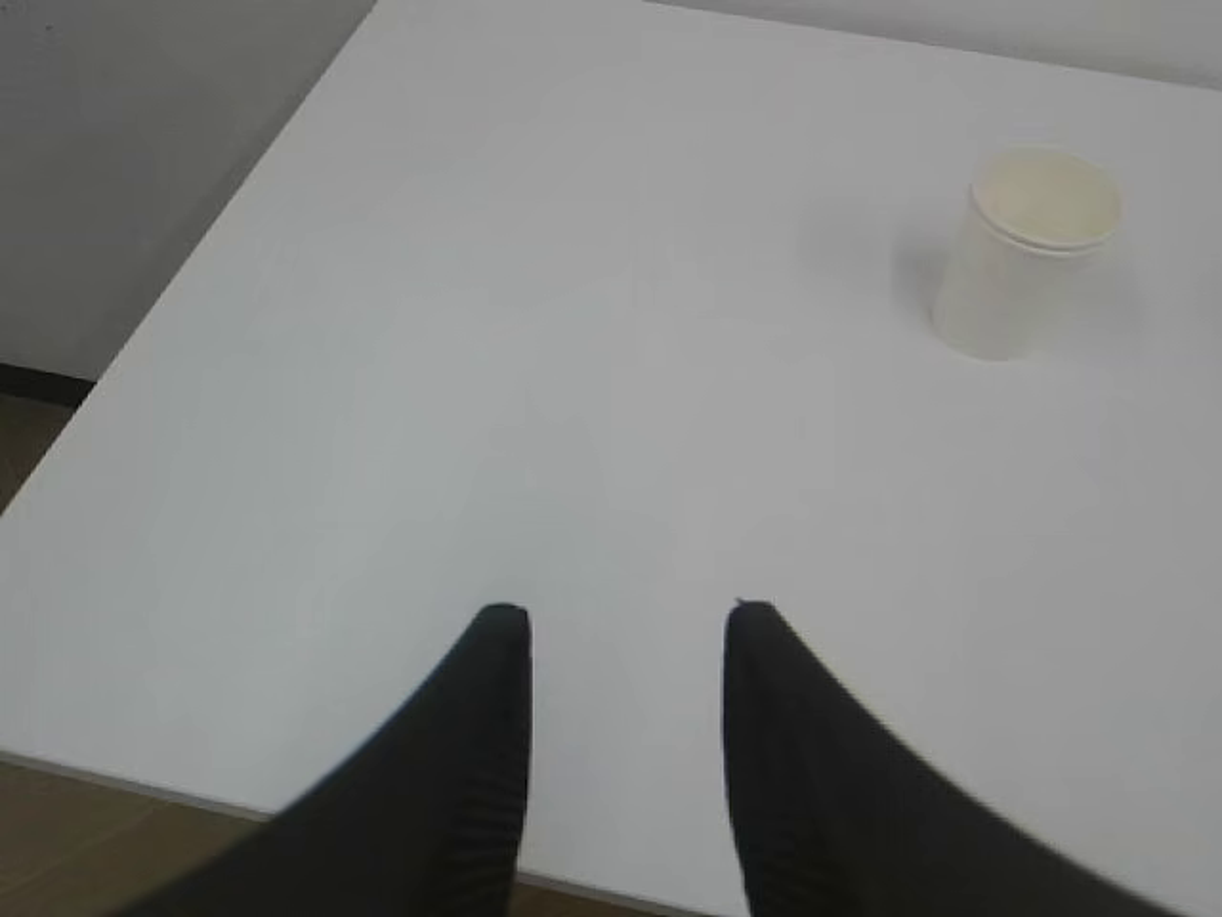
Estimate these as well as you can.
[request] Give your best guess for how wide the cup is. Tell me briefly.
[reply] Somewhere near 5.8 cm.
